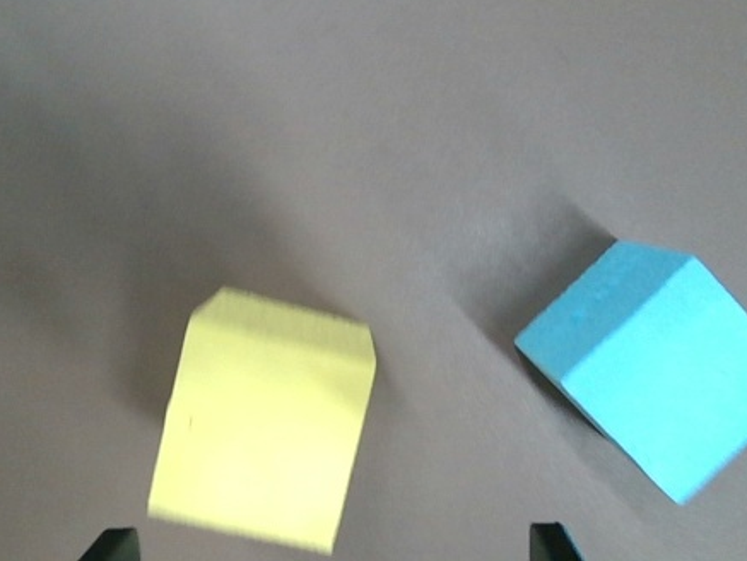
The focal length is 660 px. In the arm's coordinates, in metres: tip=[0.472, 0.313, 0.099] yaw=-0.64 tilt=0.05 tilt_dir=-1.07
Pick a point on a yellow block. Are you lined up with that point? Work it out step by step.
Yellow block: pixel (276, 375)
Spot straight below the gripper: (337, 459)
Error right in the picture ≈ -0.019 m
Error up in the picture ≈ 0.028 m
Picture right, in the arm's axes = (cos(yaw), sin(yaw)) = (cos(-0.64), sin(-0.64)) = (0.802, -0.597)
Picture up, in the arm's axes = (-sin(yaw), cos(yaw)) = (0.597, 0.802)
Move = error right * picture right + error up * picture up = -0.019 * (0.802, -0.597) + 0.028 * (0.597, 0.802) = (0.001, 0.034) m
New position = tip + move = (0.472, 0.313) + (0.001, 0.034) = (0.473, 0.347) m
Length of the move = sqrt(0.001^2 + 0.034^2) = 0.034 m
Lined up (within 0.02 m)? 0.034 >= 0.02, so no
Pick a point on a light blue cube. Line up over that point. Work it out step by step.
Light blue cube: pixel (647, 341)
Spot straight below the gripper: (337, 459)
Error right in the picture ≈ 0.100 m
Error up in the picture ≈ 0.035 m
Picture right, in the arm's axes = (cos(yaw), sin(yaw)) = (cos(-0.64), sin(-0.64)) = (0.802, -0.597)
Picture up, in the arm's axes = (-sin(yaw), cos(yaw)) = (0.597, 0.802)
Move = error right * picture right + error up * picture up = 0.100 * (0.802, -0.597) + 0.035 * (0.597, 0.802) = (0.101, -0.032) m
New position = tip + move = (0.472, 0.313) + (0.101, -0.032) = (0.573, 0.281) m
Length of the move = sqrt(0.101^2 + (-0.032)^2) = 0.106 m
Lined up before moving (within 0.02 m)? 0.106 >= 0.02, so no
